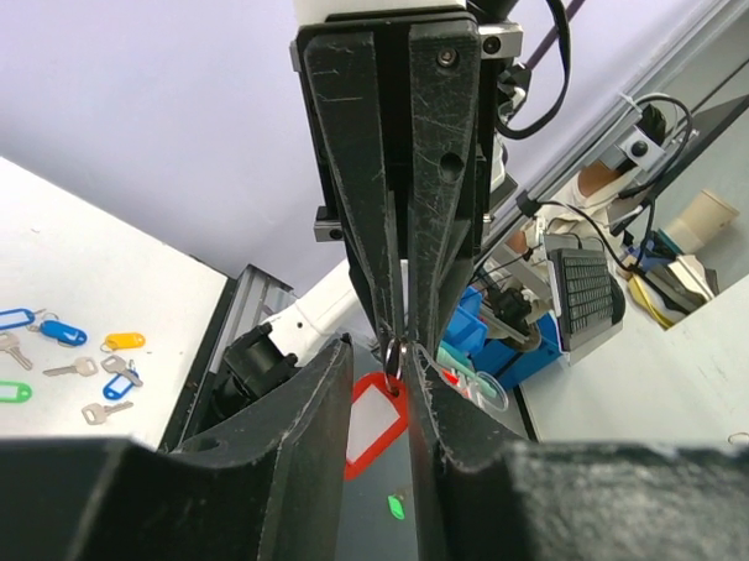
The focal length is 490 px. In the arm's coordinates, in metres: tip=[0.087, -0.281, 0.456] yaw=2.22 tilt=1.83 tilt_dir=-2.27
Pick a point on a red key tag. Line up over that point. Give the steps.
Red key tag: at (373, 425)
Where the gripper would land: below the image
Offset right in the image ≈ 0.016 m
Offset up in the image ≈ -0.003 m
Image right, in the arm's axes = (cos(yaw), sin(yaw)) = (cos(2.22), sin(2.22)) = (-0.605, 0.797)
Image up, in the arm's axes = (-sin(yaw), cos(yaw)) = (-0.797, -0.605)
Move = offset right × image right + offset up × image up = 0.016 × (-0.605, 0.797) + (-0.003) × (-0.797, -0.605) = (-0.007, 0.015) m
New position = tip + move = (0.087, -0.281) + (-0.007, 0.015) = (0.080, -0.266) m
Distance to move = √((-0.007)² + 0.015²) = 0.017 m
Lined up already (within 0.02 m)? 0.017 < 0.02, so yes
